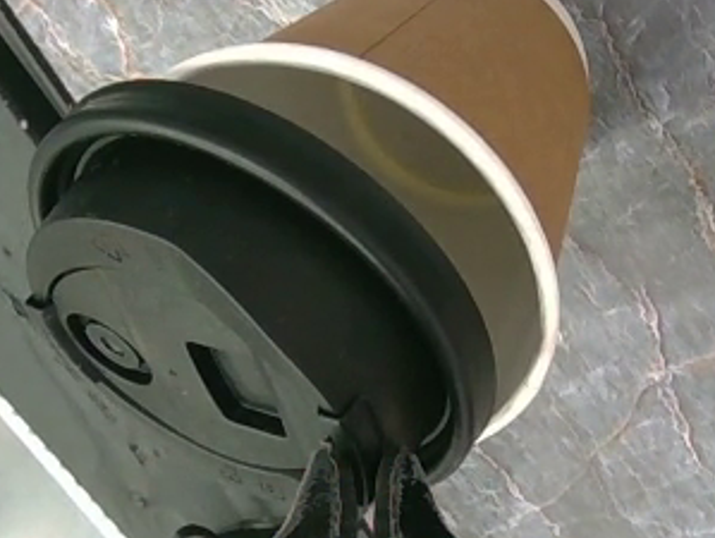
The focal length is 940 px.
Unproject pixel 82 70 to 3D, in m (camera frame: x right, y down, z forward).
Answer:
(-0.083, -0.059, 0.289)

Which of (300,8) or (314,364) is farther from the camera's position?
(300,8)

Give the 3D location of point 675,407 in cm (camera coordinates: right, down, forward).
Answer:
(9.5, 4.1, 27.3)

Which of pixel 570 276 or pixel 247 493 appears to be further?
pixel 247 493

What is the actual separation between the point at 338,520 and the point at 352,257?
0.041m

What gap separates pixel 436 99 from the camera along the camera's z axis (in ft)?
0.488

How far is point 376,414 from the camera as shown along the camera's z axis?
0.448 ft

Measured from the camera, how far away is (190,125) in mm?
134

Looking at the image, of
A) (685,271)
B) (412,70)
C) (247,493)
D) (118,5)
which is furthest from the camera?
(247,493)

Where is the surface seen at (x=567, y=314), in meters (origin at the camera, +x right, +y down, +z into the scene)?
(0.061, 0.013, 0.270)

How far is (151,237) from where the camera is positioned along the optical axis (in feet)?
0.432

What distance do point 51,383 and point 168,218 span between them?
0.279 meters

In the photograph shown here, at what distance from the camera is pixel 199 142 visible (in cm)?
13.3

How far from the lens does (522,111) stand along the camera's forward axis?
166mm

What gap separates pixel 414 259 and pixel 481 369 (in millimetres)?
22

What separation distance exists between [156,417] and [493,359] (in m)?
0.070

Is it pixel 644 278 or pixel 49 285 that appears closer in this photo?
pixel 49 285

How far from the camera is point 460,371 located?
0.137 metres

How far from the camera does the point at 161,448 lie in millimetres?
386

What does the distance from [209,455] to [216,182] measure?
0.063 meters

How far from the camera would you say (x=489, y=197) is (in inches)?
5.72

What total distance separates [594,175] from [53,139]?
0.466 ft

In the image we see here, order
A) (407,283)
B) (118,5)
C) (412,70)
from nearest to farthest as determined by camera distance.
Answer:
(407,283), (412,70), (118,5)
